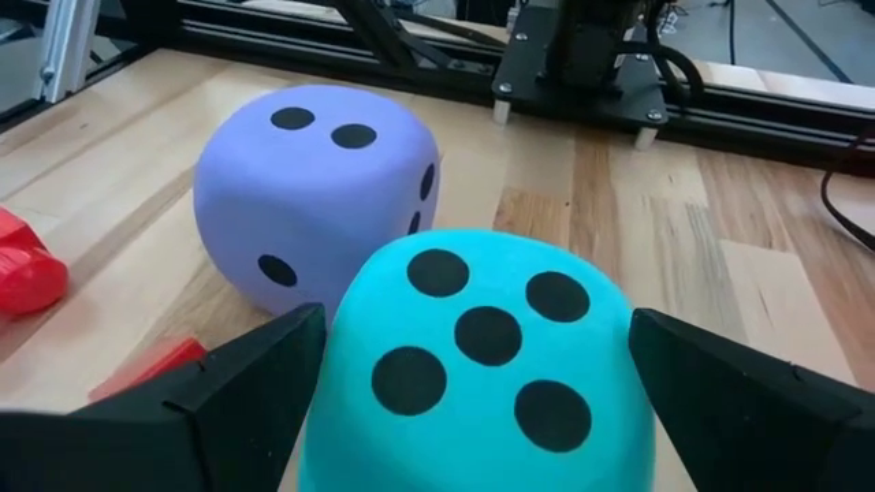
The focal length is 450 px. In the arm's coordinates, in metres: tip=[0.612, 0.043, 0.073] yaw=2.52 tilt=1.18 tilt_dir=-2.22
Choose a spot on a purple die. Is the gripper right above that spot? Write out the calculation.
Purple die: at (312, 185)
Going straight down, the gripper lands at: (479, 322)
Error right in the picture ≈ -0.053 m
Error up in the picture ≈ 0.060 m
Picture right, in the arm's axes = (cos(yaw), sin(yaw)) = (cos(2.52), sin(2.52)) = (-0.813, 0.582)
Picture up, in the arm's axes = (-sin(yaw), cos(yaw)) = (-0.582, -0.813)
Move = error right * picture right + error up * picture up = -0.053 * (-0.813, 0.582) + 0.060 * (-0.582, -0.813) = (0.008, -0.080) m
New position = tip + move = (0.612, 0.043) + (0.008, -0.080) = (0.620, -0.037) m
Length of the move = sqrt(0.008^2 + (-0.080)^2) = 0.080 m
Lined up (within 0.02 m)? 0.080 >= 0.02, so no
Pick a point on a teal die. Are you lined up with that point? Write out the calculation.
Teal die: at (477, 368)
Going straight down, the gripper lands at: (479, 322)
Error right in the picture ≈ 0.000 m
Error up in the picture ≈ -0.011 m
Picture right, in the arm's axes = (cos(yaw), sin(yaw)) = (cos(2.52), sin(2.52)) = (-0.813, 0.582)
Picture up, in the arm's axes = (-sin(yaw), cos(yaw)) = (-0.582, -0.813)
Move = error right * picture right + error up * picture up = 0.000 * (-0.813, 0.582) + (-0.011) * (-0.582, -0.813) = (0.006, 0.009) m
New position = tip + move = (0.612, 0.043) + (0.006, 0.009) = (0.618, 0.052) m
Length of the move = sqrt(0.006^2 + 0.009^2) = 0.011 m
Lined up (within 0.02 m)? 0.011 < 0.02, so yes
